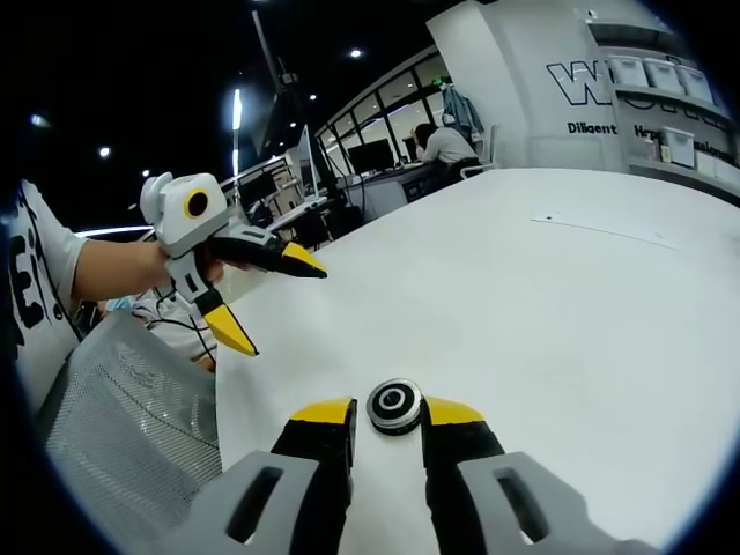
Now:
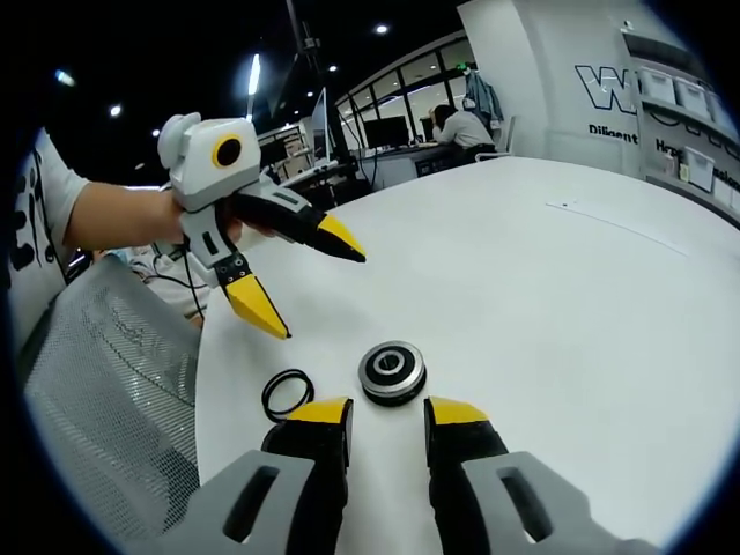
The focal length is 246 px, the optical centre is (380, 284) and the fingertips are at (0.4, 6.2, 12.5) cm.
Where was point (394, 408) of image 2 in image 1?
[398, 437]
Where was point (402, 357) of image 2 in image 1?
[403, 393]
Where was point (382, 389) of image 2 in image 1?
[387, 422]
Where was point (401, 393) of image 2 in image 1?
[404, 424]
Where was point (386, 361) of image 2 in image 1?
[390, 397]
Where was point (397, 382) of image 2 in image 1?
[399, 415]
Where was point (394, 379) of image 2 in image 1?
[397, 413]
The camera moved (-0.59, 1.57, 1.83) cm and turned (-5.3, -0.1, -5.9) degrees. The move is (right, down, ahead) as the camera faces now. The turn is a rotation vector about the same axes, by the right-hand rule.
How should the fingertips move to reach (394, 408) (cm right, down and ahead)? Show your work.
In image 1: (398, 437)
Lens distortion: too large to triangulate
Depth by eye ≈ 13.6 cm
Right of the camera ≈ 0.9 cm
Down from the camera ≈ 7.6 cm
Offset = (right, down, depth) - fingertips = (0.9, 7.6, 13.6) - (0.4, 6.2, 12.5) = (0.5, 1.4, 1.1) cm
Between the fingers? maybe
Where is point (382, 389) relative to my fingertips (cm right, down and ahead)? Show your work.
In image 1: (387, 422)
Lens distortion: too large to triangulate
Depth by eye ≈ 13.3 cm
Right of the camera ≈ 0.1 cm
Down from the camera ≈ 6.1 cm
Offset = (right, down, depth) - fingertips = (0.1, 6.1, 13.3) - (0.4, 6.2, 12.5) = (-0.3, -0.1, 0.8) cm
Between the fingers? maybe
